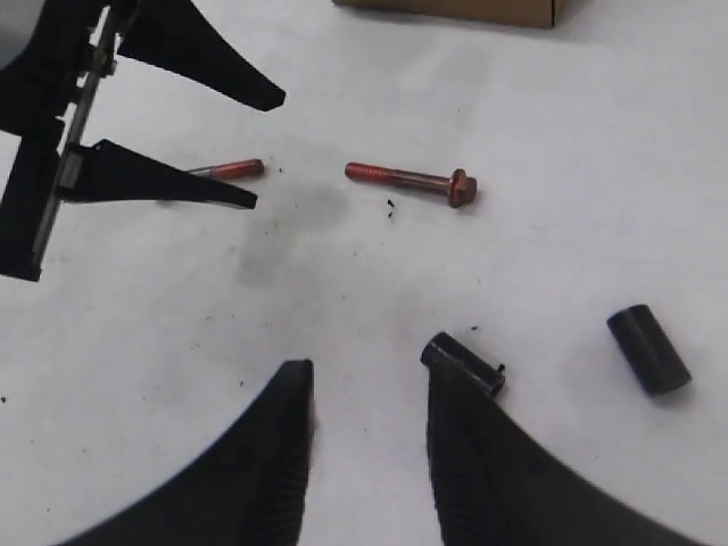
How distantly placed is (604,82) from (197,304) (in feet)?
0.80

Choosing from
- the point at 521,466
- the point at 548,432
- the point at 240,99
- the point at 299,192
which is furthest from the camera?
the point at 299,192

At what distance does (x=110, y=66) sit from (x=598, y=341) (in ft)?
0.74

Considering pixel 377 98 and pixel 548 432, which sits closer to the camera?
pixel 548 432

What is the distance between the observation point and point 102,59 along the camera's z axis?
8.30 inches

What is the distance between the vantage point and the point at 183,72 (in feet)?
0.80

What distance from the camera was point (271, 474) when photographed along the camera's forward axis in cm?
7.3

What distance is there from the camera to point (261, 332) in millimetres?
285

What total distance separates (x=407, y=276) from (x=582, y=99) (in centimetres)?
12.9

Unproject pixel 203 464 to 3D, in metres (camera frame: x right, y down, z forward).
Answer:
(-0.023, 0.029, 0.076)

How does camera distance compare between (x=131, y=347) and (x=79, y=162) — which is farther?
(x=131, y=347)

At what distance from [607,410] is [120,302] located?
25.8 centimetres

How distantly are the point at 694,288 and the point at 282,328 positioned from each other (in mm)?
188

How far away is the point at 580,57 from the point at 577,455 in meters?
0.20

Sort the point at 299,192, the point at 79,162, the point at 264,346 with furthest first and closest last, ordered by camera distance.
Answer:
the point at 299,192 → the point at 264,346 → the point at 79,162

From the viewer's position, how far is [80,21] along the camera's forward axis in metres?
0.19

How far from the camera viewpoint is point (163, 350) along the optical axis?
11.70 inches

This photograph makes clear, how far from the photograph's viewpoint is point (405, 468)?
0.24 metres

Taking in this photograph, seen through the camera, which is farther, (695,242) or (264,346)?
(264,346)

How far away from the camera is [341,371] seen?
265 millimetres

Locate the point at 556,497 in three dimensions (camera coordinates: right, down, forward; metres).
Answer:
(0.023, 0.030, 0.069)

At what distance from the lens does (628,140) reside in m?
0.27

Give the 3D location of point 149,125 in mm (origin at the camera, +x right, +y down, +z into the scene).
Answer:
(-147, -82, 370)
